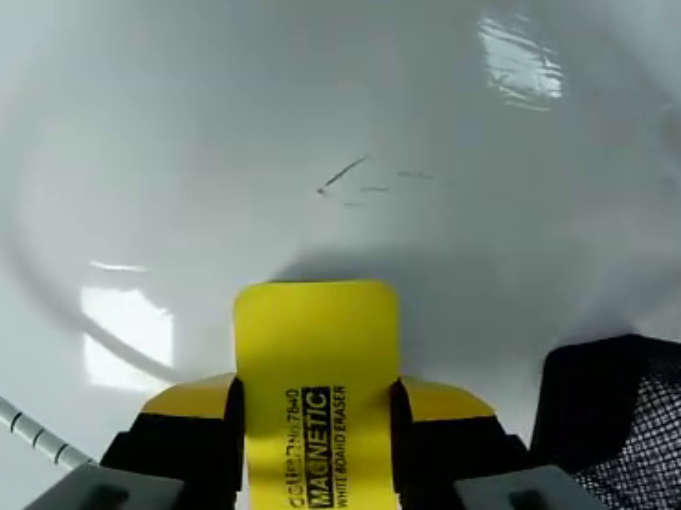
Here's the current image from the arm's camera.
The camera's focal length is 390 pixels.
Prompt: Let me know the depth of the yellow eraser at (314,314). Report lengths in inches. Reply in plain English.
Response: The depth of the yellow eraser at (314,314) is 4 in.

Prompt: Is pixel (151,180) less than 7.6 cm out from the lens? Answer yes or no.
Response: No.

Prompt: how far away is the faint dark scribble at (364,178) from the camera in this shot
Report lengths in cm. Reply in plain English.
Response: Relative to the camera, the faint dark scribble at (364,178) sits at a depth of 15 cm.

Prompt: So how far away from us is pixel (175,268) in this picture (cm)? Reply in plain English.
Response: The estimated depth of pixel (175,268) from the camera is 14 cm.

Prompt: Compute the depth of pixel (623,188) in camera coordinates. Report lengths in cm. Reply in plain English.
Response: The camera is separated from pixel (623,188) by 16 cm.

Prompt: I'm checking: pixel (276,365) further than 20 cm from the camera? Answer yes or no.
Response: No.

